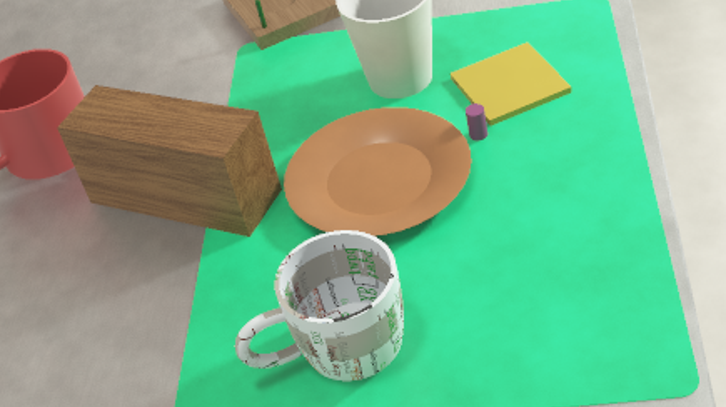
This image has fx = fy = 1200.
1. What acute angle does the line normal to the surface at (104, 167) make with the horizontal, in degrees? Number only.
0
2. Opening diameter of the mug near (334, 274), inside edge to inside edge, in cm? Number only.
7.8
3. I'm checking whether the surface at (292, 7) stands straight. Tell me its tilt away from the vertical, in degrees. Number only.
84
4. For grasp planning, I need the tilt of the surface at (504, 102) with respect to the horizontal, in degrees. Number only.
1
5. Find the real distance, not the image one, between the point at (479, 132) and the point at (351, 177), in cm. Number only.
11.3
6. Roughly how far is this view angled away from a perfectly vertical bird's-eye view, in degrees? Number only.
47
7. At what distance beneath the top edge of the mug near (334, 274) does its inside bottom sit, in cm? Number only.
6.6
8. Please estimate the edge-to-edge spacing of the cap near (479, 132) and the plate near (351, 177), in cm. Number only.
0.9
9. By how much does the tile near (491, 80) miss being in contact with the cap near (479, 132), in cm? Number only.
0.6
